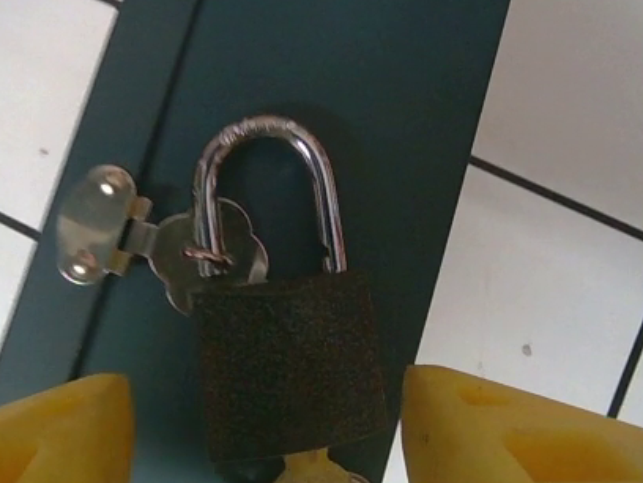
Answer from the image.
Query: Which way in the image should the gripper move, vertically, to close in on the silver shackle at (x=259, y=127)? Reply with up or down.
Result: up
Query: If the gripper's fingertips can travel only 24 mm, is the padlock at (x=287, y=348) within reach? Yes or no?
Result: yes
